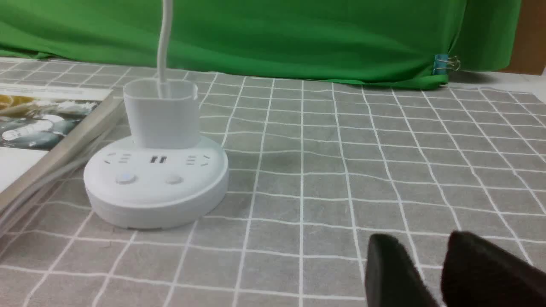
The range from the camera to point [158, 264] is 30.8cm.
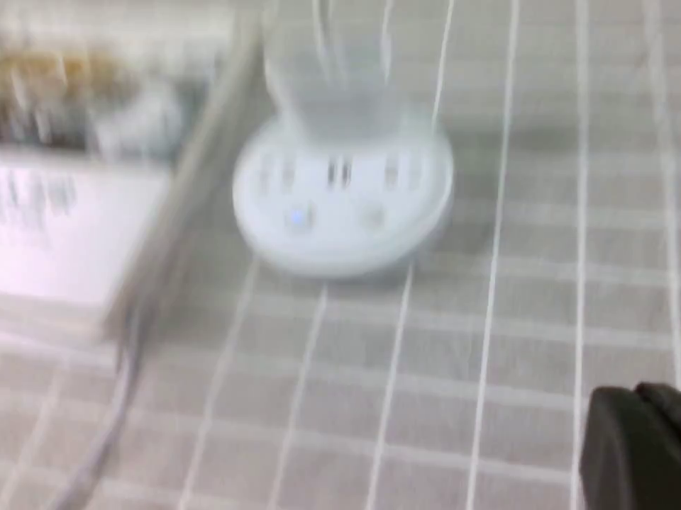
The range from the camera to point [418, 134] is 41.0cm.
